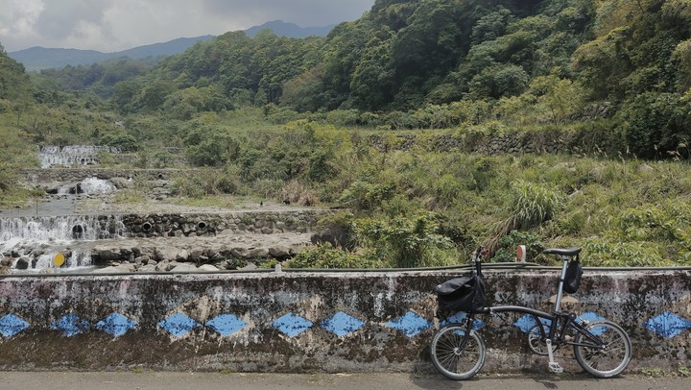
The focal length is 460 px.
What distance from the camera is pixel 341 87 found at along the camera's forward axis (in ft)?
182

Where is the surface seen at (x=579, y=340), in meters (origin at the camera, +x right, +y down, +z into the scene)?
(1.86, 1.16, 3.66)

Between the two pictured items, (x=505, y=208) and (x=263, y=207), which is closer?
(x=505, y=208)

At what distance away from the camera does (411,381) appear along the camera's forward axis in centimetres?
359

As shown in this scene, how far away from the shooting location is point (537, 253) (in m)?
8.30

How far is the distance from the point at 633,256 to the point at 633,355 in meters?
2.65

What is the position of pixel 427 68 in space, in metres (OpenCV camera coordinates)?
(8.40, -12.92, 47.06)

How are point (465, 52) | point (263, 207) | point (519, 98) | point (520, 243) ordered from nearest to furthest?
point (520, 243) < point (263, 207) < point (519, 98) < point (465, 52)

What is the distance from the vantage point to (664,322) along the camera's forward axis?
12.3 feet

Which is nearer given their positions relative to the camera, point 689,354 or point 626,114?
point 689,354

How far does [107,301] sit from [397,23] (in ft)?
190

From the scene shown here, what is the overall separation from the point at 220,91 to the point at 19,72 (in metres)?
26.6

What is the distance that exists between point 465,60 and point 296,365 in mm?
42985

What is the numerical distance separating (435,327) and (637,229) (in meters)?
5.42

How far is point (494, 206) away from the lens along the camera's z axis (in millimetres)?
11539

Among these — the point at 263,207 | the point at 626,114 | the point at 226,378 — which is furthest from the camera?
the point at 263,207

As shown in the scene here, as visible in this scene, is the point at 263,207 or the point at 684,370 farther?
the point at 263,207

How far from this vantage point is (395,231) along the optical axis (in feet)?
28.0

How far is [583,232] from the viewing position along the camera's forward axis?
908 cm

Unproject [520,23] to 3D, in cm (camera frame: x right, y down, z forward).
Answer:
(1509, -1476, 3959)

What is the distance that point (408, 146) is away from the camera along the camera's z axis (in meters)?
24.5

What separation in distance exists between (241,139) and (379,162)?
1548cm

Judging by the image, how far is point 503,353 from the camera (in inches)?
148
